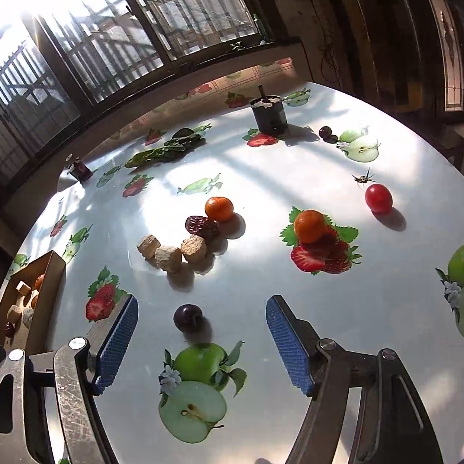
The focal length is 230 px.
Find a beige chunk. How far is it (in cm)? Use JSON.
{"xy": [193, 248], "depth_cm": 24.3}
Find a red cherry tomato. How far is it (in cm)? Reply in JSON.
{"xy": [379, 199], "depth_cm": 17.0}
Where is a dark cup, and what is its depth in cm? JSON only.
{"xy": [269, 113], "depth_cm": 33.9}
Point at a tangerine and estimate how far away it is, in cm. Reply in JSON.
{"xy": [311, 228], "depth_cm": 18.7}
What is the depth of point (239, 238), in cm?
24.5
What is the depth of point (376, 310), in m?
0.134
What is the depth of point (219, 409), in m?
0.140
